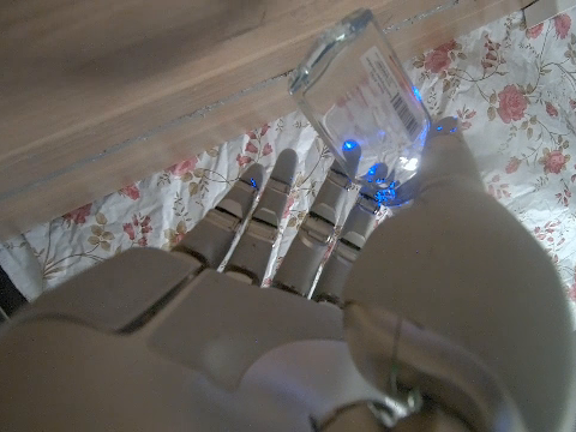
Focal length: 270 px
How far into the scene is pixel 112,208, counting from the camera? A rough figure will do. 0.57 meters
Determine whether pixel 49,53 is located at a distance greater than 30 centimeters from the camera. no
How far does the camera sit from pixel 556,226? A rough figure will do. 0.61 meters
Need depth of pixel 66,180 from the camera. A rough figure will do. 0.34 meters
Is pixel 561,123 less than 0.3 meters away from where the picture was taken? no
